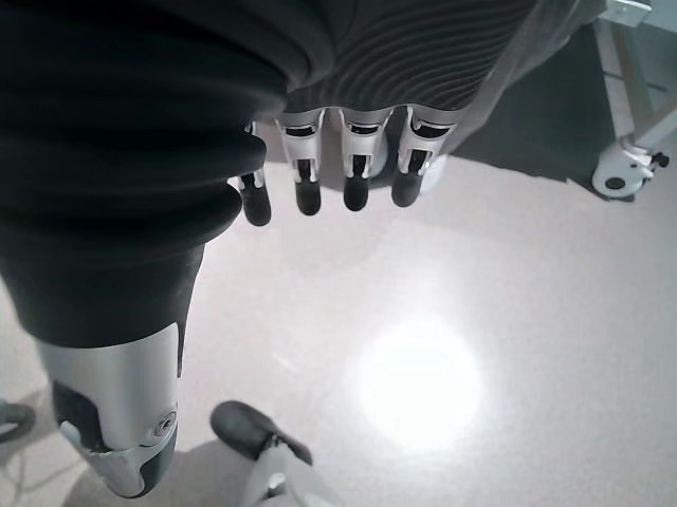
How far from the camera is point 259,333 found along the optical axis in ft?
2.09

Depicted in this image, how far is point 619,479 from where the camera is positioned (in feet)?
1.96

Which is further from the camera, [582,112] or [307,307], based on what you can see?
[582,112]

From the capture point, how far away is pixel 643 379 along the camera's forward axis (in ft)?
2.22

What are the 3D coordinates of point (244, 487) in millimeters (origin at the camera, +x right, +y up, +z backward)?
(-150, -390, -554)

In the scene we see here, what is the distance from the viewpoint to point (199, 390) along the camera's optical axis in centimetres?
59.7

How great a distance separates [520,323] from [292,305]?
486 mm

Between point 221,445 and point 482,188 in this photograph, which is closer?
point 221,445

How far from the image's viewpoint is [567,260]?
2.506 ft

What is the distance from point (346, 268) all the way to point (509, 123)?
2.165ft

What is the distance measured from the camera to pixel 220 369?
0.61 m

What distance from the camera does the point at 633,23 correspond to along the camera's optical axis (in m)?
0.45

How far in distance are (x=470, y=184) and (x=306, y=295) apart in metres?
0.49

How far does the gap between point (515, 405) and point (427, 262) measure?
0.32 meters

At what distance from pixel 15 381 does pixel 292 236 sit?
564 millimetres

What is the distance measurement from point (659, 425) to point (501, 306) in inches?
15.15

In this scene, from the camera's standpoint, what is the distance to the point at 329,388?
61.1 centimetres

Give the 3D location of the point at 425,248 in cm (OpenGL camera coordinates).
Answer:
(20.9, 2.3, -72.2)

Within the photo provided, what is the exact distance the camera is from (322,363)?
0.63 meters

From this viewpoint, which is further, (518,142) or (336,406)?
(518,142)

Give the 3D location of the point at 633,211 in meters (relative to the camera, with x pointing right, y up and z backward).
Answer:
(0.809, 0.130, -0.859)
